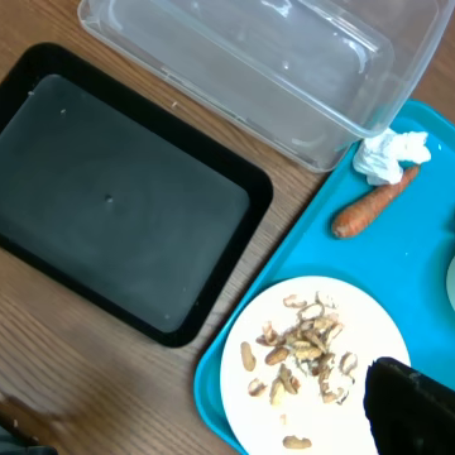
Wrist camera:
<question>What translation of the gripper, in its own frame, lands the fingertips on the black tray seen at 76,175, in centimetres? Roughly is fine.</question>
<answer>Move 9 cm to the left, 6 cm down and 31 cm forward.</answer>
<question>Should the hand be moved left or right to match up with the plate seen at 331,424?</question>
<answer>Right for the plate seen at 331,424.</answer>
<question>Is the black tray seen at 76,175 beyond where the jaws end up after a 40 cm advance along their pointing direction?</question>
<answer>Nope</answer>
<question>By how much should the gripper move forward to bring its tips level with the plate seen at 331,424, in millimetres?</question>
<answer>Close to 193 mm.</answer>
